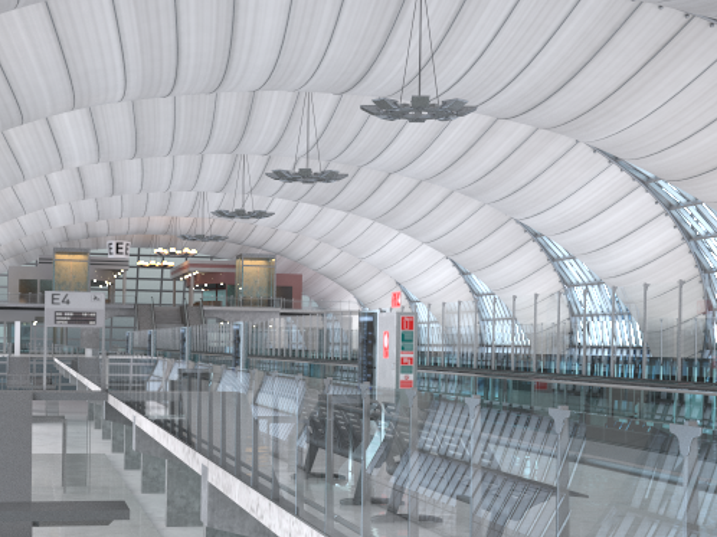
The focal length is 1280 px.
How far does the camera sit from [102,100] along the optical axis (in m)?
50.5

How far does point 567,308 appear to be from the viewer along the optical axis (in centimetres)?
2005

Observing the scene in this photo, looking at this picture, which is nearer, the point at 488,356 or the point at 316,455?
the point at 316,455

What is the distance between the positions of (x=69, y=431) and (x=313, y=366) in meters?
24.4

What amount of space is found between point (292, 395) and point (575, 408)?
23.4 feet

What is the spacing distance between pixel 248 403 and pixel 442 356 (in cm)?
1454

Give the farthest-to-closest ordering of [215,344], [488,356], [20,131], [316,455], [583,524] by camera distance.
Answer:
1. [20,131]
2. [215,344]
3. [488,356]
4. [316,455]
5. [583,524]

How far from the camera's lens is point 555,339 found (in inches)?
807

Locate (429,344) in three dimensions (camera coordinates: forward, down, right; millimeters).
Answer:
(26832, 1610, 1495)

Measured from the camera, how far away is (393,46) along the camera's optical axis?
160 ft

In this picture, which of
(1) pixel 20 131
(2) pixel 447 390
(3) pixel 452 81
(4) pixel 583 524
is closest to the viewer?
(4) pixel 583 524

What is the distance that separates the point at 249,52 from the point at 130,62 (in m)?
4.46

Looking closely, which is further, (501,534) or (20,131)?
(20,131)

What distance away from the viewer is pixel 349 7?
46.4 m

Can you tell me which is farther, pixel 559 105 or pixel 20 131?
pixel 20 131

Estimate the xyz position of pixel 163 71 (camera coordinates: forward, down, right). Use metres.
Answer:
(48.32, -7.40, -7.35)

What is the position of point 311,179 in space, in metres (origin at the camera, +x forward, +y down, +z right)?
(61.97, -4.29, -2.27)

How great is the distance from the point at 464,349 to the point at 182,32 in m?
24.9

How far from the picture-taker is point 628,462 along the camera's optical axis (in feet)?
14.1

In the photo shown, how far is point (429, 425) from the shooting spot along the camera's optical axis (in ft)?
21.0

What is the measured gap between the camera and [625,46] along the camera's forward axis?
48942 millimetres

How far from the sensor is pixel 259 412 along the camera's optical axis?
11.1 m

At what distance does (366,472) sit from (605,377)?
36.1ft
